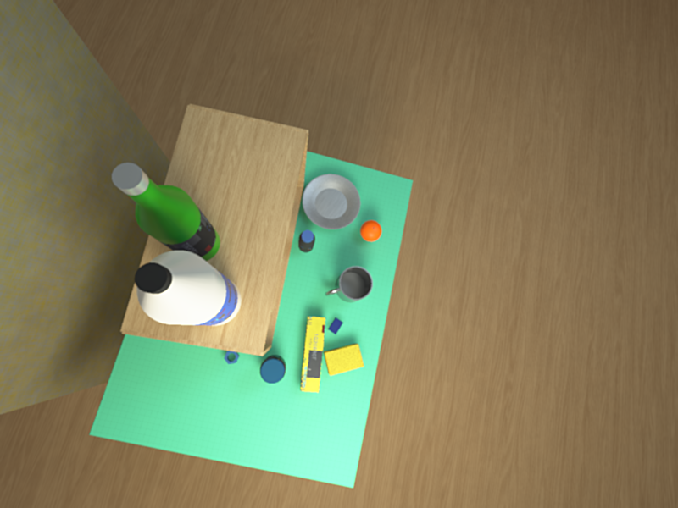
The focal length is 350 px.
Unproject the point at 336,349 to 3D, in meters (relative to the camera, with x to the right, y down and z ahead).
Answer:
(-0.005, 0.248, 0.919)

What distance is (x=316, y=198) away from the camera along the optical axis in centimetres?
102.8

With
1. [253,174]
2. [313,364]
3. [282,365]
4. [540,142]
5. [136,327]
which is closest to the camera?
[136,327]

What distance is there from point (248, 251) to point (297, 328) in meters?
0.35

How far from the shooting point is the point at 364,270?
91.7 cm

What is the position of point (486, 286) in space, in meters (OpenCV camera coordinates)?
(0.713, 0.157, 1.706)

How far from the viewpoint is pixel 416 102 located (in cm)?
186.4

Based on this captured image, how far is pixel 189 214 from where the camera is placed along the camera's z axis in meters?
0.48

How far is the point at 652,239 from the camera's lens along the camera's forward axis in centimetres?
188.7

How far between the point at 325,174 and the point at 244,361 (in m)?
0.56

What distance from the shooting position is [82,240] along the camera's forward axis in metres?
1.00

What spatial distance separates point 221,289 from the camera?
46.9 centimetres

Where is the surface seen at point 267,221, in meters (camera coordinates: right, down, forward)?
(-0.139, -0.064, 0.689)

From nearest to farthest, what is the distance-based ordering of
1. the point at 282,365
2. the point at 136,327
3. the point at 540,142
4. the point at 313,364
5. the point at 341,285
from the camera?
the point at 136,327
the point at 282,365
the point at 313,364
the point at 341,285
the point at 540,142

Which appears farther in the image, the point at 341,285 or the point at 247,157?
the point at 341,285

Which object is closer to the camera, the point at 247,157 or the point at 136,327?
the point at 136,327

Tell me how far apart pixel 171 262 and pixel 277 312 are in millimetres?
578

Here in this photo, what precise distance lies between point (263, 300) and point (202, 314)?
0.23m

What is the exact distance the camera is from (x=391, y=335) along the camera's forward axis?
1597 mm

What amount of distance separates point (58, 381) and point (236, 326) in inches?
32.06

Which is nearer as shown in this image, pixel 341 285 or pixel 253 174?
pixel 253 174

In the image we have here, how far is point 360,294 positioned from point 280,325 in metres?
0.23

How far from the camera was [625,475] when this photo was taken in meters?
1.61
